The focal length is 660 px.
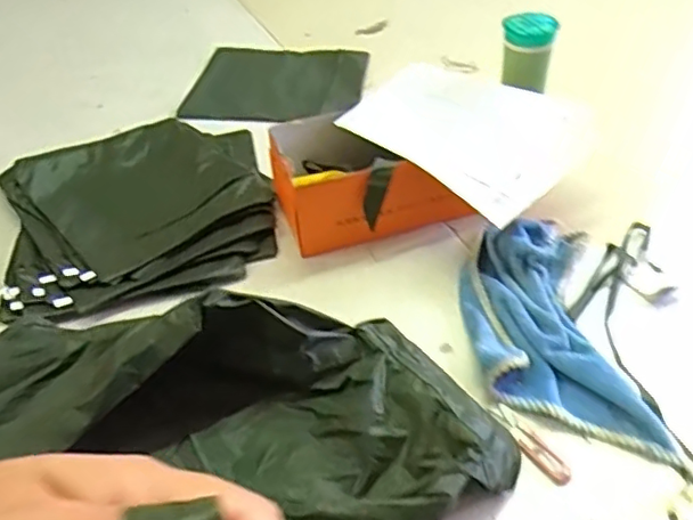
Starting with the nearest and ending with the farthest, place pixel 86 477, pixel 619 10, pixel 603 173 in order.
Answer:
pixel 86 477 → pixel 603 173 → pixel 619 10

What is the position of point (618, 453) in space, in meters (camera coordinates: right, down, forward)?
(0.263, 0.187, 0.633)

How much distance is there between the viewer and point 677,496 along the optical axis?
59.8 cm

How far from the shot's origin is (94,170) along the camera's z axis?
1.028m

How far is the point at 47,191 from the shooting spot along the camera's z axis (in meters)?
1.008

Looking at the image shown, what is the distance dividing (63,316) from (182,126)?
1.523ft

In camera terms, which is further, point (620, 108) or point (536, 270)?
point (620, 108)

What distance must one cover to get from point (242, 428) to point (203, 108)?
70.1cm

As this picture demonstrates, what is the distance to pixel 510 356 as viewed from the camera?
27.04 inches

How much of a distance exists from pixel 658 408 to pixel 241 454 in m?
0.422

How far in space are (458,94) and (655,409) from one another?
0.464 metres

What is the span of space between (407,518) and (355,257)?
40.5 cm

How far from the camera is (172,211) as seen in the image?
3.067 ft

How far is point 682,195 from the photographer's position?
90.2 centimetres

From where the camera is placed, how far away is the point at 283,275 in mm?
875

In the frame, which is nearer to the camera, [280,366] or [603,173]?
[280,366]

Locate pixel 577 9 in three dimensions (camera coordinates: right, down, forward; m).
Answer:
(0.533, -0.577, 1.512)

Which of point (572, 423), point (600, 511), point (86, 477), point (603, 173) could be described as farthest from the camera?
point (603, 173)

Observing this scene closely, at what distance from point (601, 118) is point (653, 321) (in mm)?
510

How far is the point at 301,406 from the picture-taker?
670mm

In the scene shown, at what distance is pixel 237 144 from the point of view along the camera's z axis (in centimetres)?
112.8

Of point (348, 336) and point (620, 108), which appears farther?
point (620, 108)

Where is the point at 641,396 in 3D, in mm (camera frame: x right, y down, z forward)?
(295, 136, 654)
